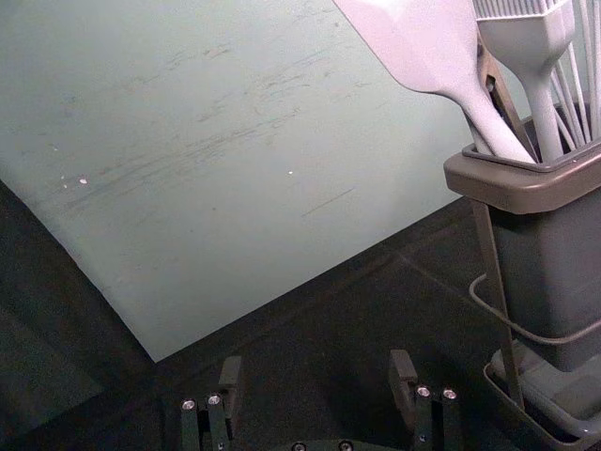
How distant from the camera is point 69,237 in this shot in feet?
1.99

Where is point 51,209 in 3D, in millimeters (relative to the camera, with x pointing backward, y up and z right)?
(-586, 16, -401)

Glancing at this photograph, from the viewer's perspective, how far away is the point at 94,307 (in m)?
0.60

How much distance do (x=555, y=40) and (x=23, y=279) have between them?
65.6 centimetres

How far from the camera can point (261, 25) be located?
1.985 feet

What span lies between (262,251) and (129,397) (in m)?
0.39

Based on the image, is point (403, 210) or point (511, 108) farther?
point (403, 210)

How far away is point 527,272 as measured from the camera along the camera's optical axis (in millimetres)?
170

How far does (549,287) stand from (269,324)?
0.920ft

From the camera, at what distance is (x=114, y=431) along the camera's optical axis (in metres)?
0.34

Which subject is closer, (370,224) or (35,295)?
(35,295)

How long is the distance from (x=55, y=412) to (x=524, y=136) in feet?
2.23

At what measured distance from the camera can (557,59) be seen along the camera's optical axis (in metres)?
0.13

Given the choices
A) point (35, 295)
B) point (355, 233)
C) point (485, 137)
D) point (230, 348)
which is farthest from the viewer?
point (355, 233)

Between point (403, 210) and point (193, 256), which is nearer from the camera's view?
point (193, 256)

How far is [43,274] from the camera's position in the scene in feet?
1.80

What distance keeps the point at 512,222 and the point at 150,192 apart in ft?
1.92

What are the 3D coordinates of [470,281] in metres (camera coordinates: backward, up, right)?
(-0.343, -0.057, 0.157)

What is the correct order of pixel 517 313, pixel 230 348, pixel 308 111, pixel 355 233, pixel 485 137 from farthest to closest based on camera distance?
pixel 355 233, pixel 308 111, pixel 230 348, pixel 517 313, pixel 485 137

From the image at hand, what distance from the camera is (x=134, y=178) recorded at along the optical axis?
0.61 meters

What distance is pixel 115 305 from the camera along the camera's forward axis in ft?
2.18

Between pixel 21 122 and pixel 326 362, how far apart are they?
0.55 m

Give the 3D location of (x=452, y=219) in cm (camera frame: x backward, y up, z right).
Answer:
(-43.2, 0.1, 17.5)
